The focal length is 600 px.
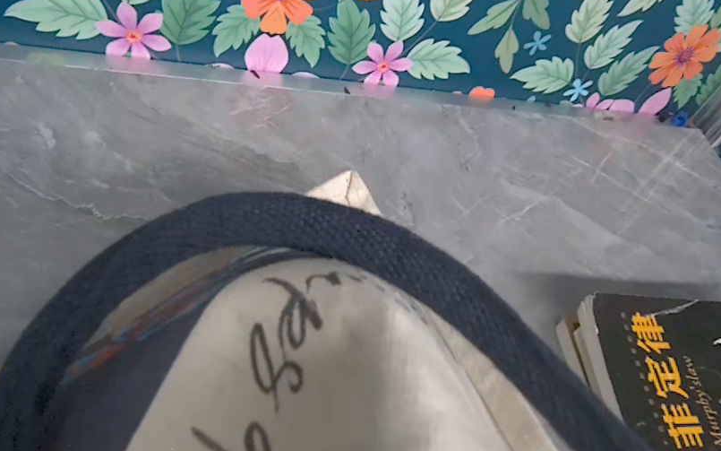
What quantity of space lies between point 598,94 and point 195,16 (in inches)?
18.51

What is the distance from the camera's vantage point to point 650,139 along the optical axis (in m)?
0.714

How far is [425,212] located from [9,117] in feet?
1.120

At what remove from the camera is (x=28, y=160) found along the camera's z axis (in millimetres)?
452

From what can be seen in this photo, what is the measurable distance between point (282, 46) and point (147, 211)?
21.1 centimetres

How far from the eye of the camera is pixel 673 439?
40.8 cm

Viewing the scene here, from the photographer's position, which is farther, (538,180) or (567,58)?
(567,58)

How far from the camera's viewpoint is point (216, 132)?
52.2 centimetres

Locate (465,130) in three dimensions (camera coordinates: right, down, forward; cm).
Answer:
(11.0, -9.5, 62.2)

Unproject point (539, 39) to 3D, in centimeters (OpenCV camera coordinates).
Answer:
(19.3, -19.0, 62.6)

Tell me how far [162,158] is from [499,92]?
1.245ft

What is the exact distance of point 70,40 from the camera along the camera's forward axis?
0.531 meters

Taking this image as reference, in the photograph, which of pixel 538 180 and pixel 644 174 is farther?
pixel 644 174

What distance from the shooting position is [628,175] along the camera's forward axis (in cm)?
65.7

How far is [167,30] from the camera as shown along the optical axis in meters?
0.541

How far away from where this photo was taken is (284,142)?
0.536 meters

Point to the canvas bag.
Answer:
[385,413]
